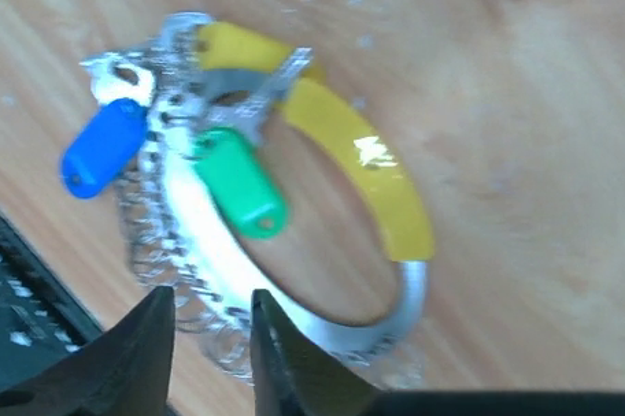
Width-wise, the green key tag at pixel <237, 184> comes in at 0.02 metres.
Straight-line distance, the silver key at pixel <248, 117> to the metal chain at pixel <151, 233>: 0.06 metres.
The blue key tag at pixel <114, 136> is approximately 0.02 metres in width.
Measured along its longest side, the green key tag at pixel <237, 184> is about 0.05 metres.
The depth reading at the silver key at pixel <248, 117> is 0.20 metres.
